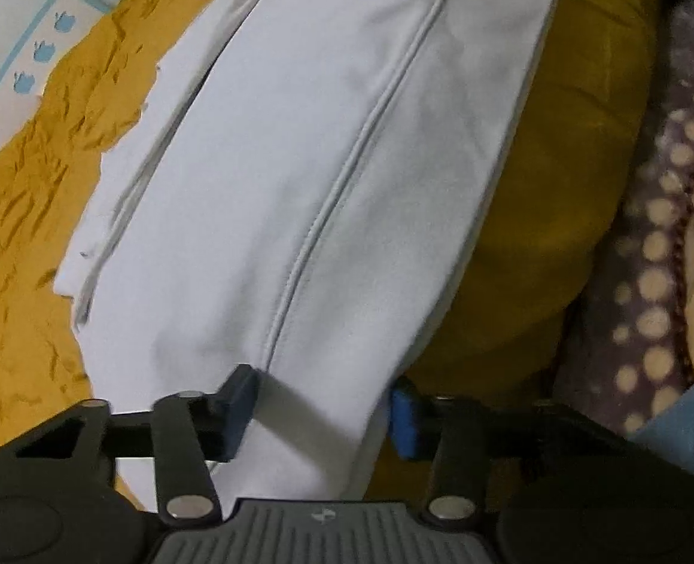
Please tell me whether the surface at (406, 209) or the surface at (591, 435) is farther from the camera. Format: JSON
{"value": "surface at (406, 209)"}
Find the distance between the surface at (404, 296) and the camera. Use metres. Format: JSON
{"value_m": 0.136}
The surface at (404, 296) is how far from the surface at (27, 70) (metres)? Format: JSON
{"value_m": 2.122}
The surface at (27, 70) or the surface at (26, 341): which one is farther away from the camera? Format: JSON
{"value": "surface at (27, 70)"}
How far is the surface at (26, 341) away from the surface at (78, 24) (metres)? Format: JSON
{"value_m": 1.722}
